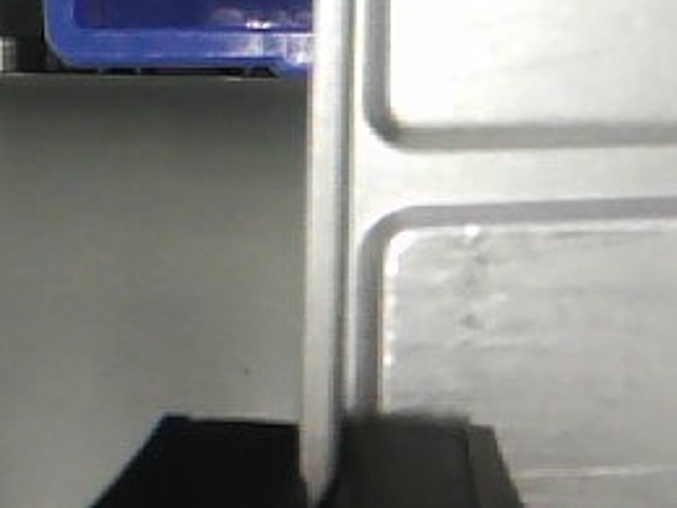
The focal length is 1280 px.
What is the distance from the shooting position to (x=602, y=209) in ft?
0.423

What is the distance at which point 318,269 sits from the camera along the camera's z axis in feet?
0.413

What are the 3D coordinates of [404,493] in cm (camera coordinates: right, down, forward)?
(0.5, 1.9, 10.3)

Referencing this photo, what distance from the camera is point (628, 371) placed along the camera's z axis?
0.134m

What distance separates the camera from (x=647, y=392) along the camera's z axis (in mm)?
135

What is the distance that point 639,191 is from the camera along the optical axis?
129mm

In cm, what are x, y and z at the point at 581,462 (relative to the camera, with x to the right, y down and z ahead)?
(2.5, 2.2, 13.5)

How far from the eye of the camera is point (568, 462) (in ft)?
0.442

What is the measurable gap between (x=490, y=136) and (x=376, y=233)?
0.014 m

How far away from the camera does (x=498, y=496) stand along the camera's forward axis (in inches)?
4.11

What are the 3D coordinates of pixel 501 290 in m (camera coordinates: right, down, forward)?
(0.016, 0.004, 0.129)

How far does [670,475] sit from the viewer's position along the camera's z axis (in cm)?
13.7

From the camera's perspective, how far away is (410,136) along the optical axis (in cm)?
12.3
